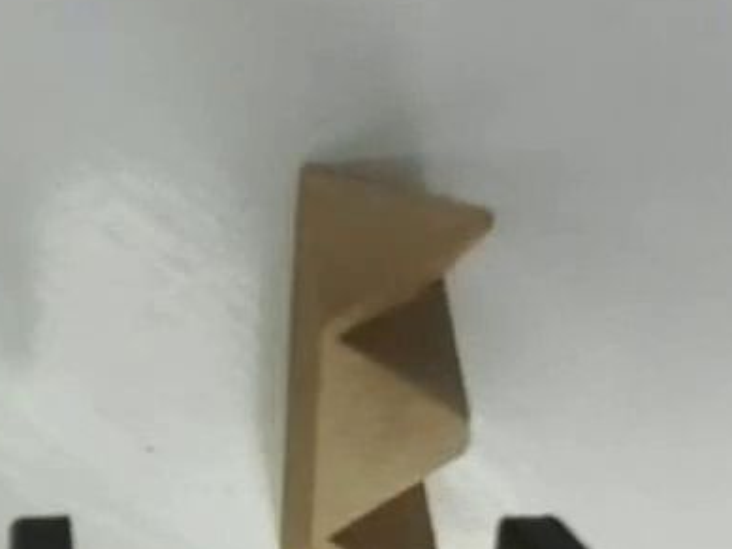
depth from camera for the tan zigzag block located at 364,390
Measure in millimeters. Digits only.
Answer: 189
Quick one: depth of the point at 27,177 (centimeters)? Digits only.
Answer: 18.3
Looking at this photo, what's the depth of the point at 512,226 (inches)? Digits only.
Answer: 8.1
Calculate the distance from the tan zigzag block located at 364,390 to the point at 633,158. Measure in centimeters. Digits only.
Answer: 5.0
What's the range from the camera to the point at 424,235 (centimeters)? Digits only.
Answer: 18.9
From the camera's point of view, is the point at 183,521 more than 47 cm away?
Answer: no
